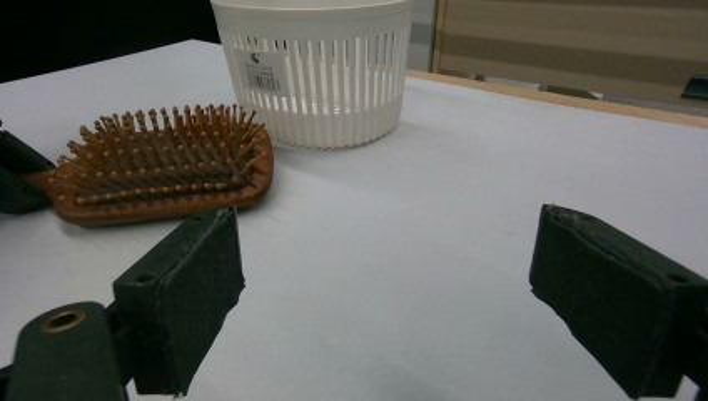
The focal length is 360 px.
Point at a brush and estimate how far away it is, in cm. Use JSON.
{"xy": [159, 167], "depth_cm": 21.8}
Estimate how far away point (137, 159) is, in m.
0.219
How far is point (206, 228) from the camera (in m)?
0.080
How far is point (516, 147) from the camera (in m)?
0.282
